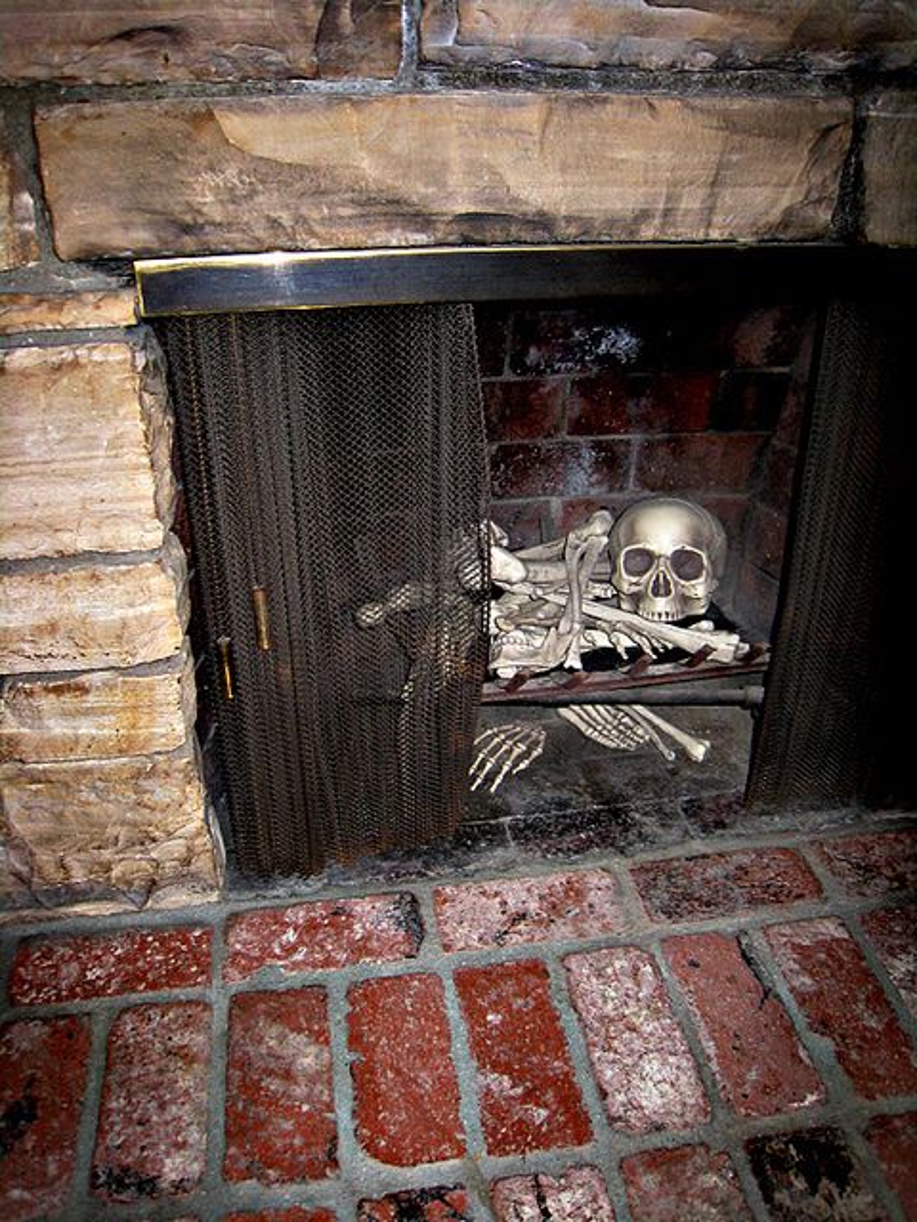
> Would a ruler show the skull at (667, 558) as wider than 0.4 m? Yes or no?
no
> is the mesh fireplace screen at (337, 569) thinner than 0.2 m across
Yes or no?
no
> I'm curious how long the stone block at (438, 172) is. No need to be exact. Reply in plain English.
My estimate is 0.8 m.
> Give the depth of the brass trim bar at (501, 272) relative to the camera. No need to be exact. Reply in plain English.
The camera is 1.2 m from the brass trim bar at (501, 272).
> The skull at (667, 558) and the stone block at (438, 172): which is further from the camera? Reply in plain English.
Farther: the skull
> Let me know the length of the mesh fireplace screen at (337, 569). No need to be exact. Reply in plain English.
That's around 0.6 m.
